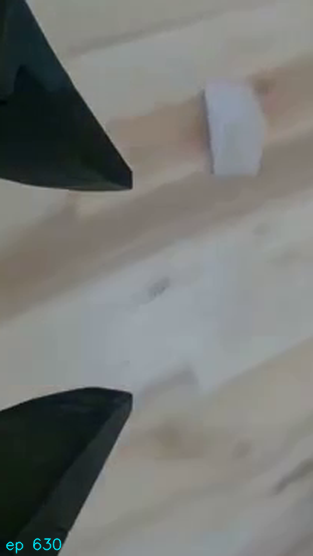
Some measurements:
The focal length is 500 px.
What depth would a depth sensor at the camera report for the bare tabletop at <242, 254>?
0.32 meters.

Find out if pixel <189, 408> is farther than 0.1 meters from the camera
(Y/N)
Y.

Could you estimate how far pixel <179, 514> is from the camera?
0.32 meters.

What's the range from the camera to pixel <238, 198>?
0.32 meters.

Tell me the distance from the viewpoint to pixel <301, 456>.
0.34 meters.

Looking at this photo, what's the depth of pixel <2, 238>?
0.29 meters.

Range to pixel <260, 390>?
0.33 meters.

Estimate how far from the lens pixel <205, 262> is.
0.31 meters.

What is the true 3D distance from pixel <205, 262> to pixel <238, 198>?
0.05 meters.

